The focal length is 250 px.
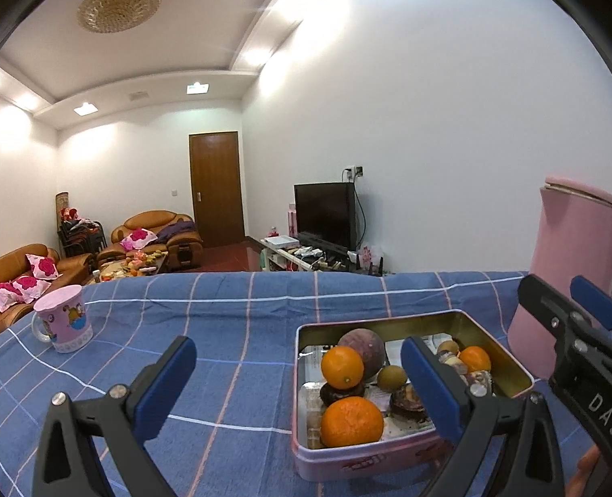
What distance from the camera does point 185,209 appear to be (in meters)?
3.887

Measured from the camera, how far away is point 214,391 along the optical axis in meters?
0.205

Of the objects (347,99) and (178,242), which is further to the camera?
(178,242)

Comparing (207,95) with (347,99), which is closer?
(347,99)

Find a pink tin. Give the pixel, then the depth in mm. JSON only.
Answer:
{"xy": [365, 460], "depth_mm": 106}

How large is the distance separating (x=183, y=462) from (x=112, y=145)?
15.639 ft

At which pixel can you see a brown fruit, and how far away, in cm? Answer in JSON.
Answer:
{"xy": [391, 377], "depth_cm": 19.9}

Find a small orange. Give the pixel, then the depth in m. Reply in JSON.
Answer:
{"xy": [475, 358], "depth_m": 0.184}

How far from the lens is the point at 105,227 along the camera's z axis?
10.406 ft

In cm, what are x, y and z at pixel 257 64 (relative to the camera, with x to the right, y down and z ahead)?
(-67.0, -270.0, 281.2)

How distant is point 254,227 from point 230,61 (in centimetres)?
276.3

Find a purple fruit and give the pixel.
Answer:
(363,347)

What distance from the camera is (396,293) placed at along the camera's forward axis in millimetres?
305

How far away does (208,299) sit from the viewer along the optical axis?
0.321 m

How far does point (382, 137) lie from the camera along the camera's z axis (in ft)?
4.527

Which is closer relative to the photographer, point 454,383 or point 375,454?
point 454,383

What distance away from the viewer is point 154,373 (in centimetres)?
6.7

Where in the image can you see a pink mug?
(63, 319)

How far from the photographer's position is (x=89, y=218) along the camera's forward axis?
2.992 meters

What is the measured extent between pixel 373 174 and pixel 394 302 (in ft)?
4.499

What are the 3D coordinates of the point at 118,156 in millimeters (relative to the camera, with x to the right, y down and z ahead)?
(-3170, -1663, 3108)

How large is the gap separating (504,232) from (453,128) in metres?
0.538
